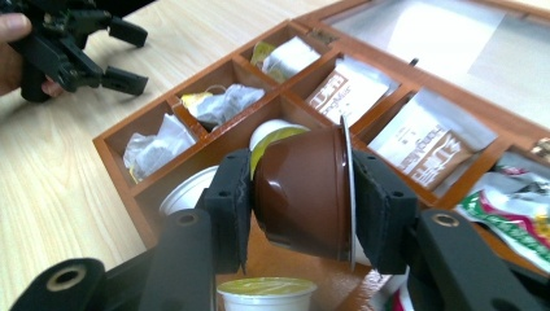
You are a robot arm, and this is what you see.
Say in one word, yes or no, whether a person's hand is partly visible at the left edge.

Yes

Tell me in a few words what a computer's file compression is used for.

Making files smaller

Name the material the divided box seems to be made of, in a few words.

Brown wood

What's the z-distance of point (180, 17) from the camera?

Around 39.7 centimetres

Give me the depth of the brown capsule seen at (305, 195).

Around 8.6 centimetres

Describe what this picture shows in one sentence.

A black gripper holds a brown capsule above a compartmented wooden box of packets and small white cups, while a hand holds another black device at the upper left.

